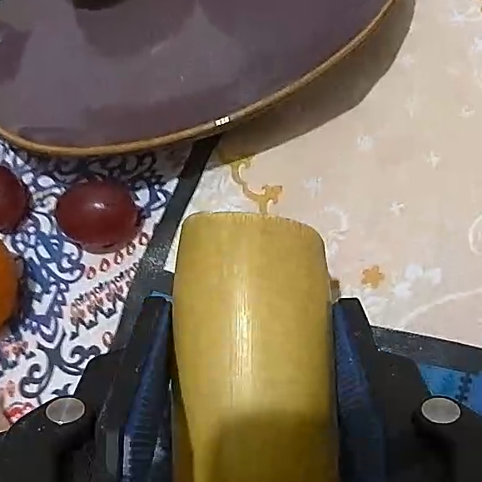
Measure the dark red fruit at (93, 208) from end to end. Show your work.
True span ≈ 2.3 cm
Edge pixels: (81, 182), (114, 249)
Span in the image = √((114 − 81)² + (249 − 182)²) = 75 px
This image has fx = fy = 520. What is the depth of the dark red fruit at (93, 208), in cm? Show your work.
Distance = focal length × true span / span in the image = 520 × 2.3 / 75 = 15.9 cm
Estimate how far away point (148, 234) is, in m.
0.154
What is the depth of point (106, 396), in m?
0.080
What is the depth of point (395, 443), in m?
0.068
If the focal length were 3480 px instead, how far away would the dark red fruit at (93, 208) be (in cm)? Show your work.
Distance = focal length × true span / span in the image = 3480 × 2.3 / 75 = 106.7 cm
